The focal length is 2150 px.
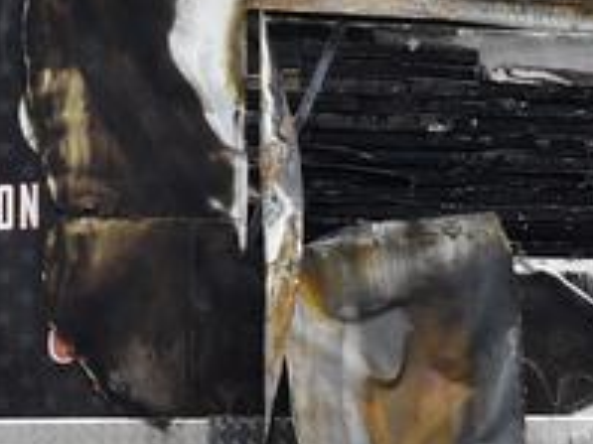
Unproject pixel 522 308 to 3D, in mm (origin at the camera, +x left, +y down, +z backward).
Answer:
(-934, 357, -8915)

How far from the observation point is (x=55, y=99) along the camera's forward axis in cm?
861

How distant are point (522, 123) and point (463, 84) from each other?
30 centimetres

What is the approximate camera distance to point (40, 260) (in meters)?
8.58

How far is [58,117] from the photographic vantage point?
8620 mm

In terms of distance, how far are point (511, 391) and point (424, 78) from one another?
52.6 inches

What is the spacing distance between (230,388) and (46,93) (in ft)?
4.64

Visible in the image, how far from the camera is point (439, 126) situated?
8898 millimetres

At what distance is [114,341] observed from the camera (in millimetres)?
8656

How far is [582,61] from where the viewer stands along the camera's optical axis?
9087mm

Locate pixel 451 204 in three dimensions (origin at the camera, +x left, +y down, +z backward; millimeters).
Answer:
(-637, -73, -8875)

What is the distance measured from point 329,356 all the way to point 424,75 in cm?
123

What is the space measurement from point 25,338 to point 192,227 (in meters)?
0.81

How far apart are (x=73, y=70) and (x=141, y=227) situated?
2.28 feet

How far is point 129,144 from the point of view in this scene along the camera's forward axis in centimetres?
869

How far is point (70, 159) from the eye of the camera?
8.64 metres

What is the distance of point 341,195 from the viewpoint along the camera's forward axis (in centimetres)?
879

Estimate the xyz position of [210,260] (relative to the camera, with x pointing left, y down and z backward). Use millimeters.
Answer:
(353, 158, -8758)
